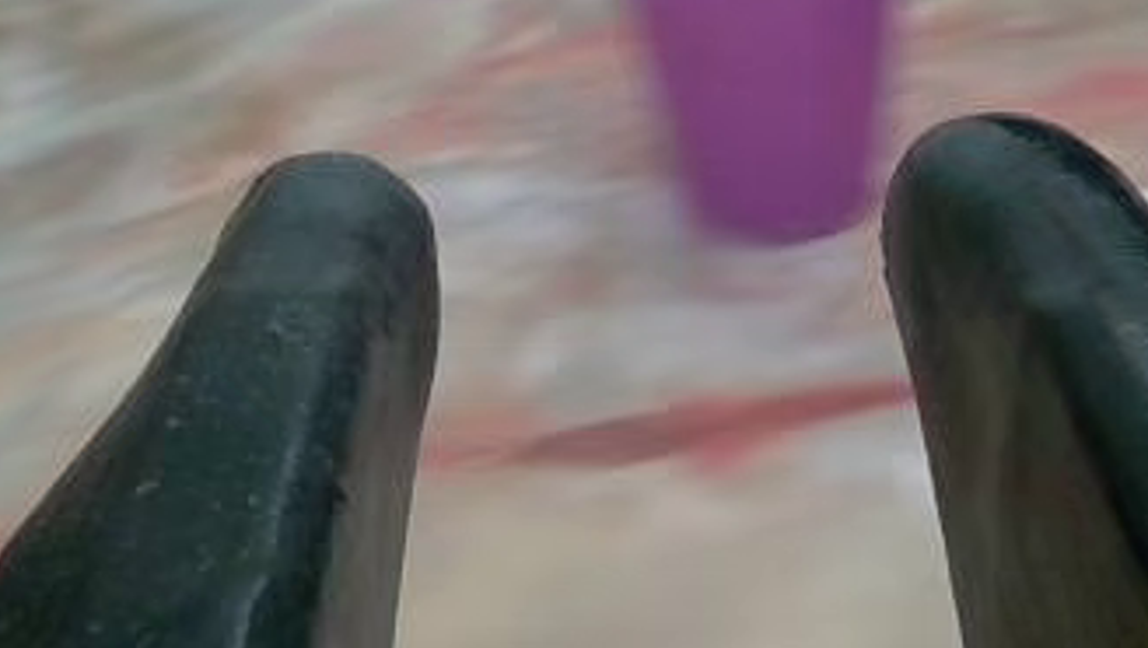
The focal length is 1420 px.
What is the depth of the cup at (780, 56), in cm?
35.4
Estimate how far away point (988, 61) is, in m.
0.442
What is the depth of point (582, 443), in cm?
30.6
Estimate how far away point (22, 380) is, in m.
0.366
